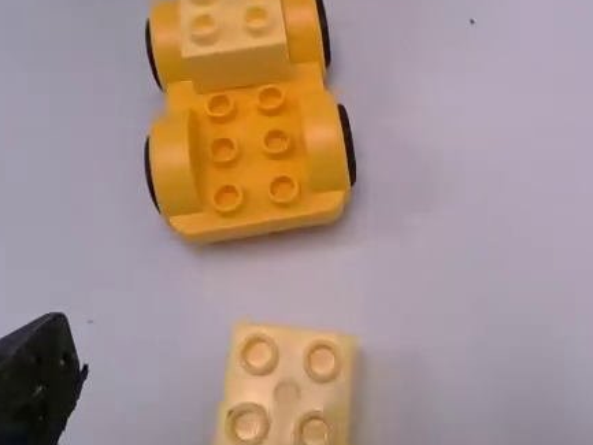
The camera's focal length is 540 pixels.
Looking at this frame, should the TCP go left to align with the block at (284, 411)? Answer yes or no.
Yes.

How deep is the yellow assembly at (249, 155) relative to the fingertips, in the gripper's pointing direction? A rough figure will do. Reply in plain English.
7 cm along the approach axis.

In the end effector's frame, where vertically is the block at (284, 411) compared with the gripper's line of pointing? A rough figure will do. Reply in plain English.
Approximately 4 cm down.

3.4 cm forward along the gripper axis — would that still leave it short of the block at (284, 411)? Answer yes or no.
No.

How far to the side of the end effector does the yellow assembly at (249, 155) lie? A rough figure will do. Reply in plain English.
From here, 3 cm to the left.

